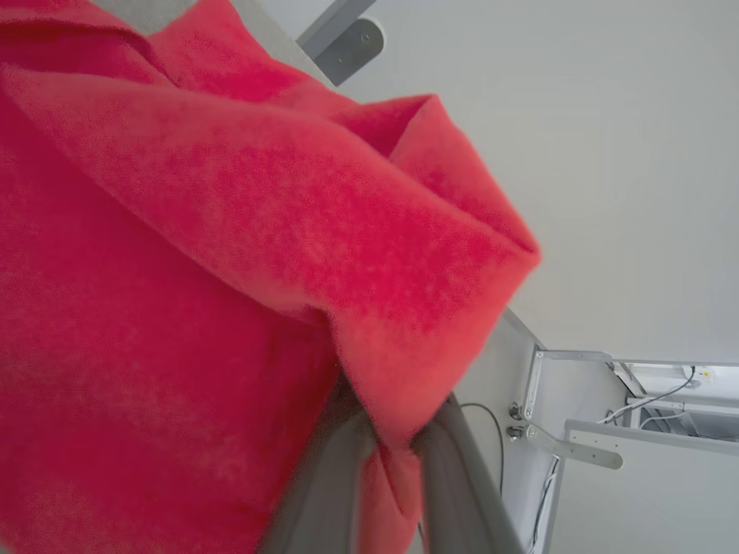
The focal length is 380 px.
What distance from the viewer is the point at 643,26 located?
355mm

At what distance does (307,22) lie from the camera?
0.40 metres

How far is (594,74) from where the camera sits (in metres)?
0.41

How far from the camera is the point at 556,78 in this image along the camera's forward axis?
429 millimetres

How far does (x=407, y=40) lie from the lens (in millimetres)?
414

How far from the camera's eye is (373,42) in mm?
410
